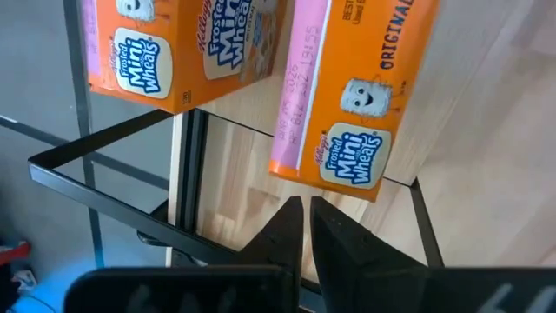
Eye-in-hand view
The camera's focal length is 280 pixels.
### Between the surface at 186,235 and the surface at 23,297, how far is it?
Looks like 3027 millimetres.

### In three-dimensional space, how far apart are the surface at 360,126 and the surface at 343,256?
They're about 43 millimetres apart.

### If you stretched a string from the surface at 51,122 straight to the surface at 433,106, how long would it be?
It comes to 1861 millimetres.

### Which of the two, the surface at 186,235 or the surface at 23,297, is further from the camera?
The surface at 23,297 is further.

